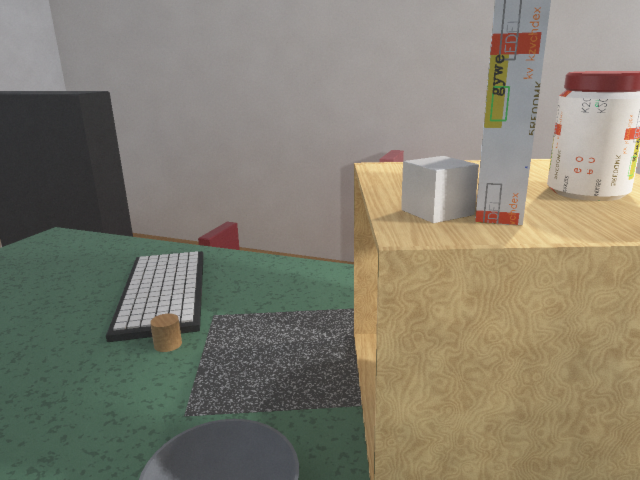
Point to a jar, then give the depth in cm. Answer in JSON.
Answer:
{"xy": [596, 136], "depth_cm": 42.1}

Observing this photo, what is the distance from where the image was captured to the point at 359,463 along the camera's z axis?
0.488m

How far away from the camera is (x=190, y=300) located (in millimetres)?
790

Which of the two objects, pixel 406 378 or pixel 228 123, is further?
pixel 228 123

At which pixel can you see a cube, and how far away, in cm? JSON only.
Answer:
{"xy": [439, 188], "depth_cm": 38.6}

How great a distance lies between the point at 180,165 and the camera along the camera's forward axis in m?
3.595

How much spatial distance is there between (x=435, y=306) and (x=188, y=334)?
46.9 cm

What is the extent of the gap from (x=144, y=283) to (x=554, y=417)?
2.227ft

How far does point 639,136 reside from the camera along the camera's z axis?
1.391ft

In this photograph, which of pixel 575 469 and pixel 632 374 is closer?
pixel 632 374

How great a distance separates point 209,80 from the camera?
10.753ft

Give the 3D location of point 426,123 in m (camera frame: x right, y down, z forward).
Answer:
(0.611, -0.669, 2.842)

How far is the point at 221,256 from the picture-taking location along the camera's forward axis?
39.72 inches

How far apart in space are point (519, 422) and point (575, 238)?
5.97 inches

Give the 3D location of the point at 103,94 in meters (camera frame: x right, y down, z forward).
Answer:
(-0.767, -0.515, 1.753)

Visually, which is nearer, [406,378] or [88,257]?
[406,378]

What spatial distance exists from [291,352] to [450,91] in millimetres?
2404

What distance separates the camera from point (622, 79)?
1.326ft

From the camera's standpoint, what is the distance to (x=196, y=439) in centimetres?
48.4
